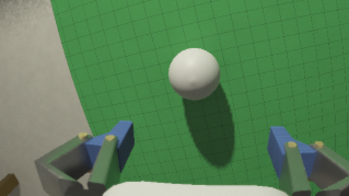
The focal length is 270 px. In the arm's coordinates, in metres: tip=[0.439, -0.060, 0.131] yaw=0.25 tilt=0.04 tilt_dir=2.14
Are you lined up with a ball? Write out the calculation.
Ball: at (194, 73)
Going straight down, the gripper lands at: (204, 79)
Error right in the picture ≈ -0.010 m
Error up in the picture ≈ 0.006 m
Picture right, in the arm's axes = (cos(yaw), sin(yaw)) = (cos(0.25), sin(0.25)) = (0.969, 0.247)
Picture up, in the arm's axes = (-sin(yaw), cos(yaw)) = (-0.247, 0.969)
Move = error right × picture right + error up × picture up = -0.010 × (0.969, 0.247) + 0.006 × (-0.247, 0.969) = (-0.011, 0.003) m
New position = tip + move = (0.439, -0.060) + (-0.011, 0.003) = (0.428, -0.057) m
Distance to move = √((-0.011)² + 0.003²) = 0.011 m
Lined up (within 0.02 m)? 0.011 < 0.02, so yes
